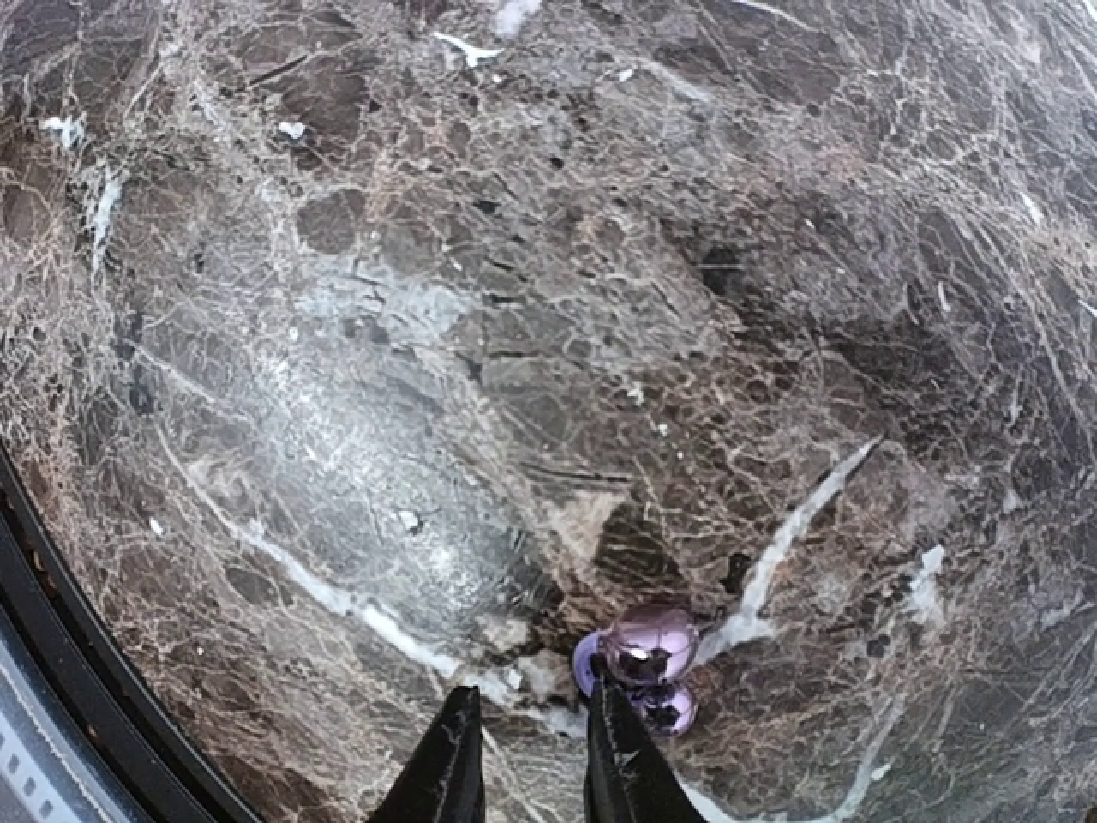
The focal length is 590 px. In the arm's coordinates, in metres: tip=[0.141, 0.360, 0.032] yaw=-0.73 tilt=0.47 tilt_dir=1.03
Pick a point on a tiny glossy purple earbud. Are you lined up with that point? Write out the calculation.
Tiny glossy purple earbud: at (647, 660)
Where the gripper would land: (544, 662)
Gap right in the image ≈ 0.019 m
Gap up in the image ≈ 0.007 m
Image right, in the arm's axes = (cos(yaw), sin(yaw)) = (cos(-0.73), sin(-0.73)) = (0.745, -0.667)
Image up, in the arm's axes = (-sin(yaw), cos(yaw)) = (0.667, 0.745)
Move = gap right × image right + gap up × image up = 0.019 × (0.745, -0.667) + 0.007 × (0.667, 0.745) = (0.019, -0.007) m
Target = tip + move = (0.141, 0.360) + (0.019, -0.007) = (0.160, 0.353) m
Length of the move = √(0.019² + (-0.007)²) = 0.02025 m
Lined up (within 0.02 m)? 0.02025 ≥ 0.02, so no
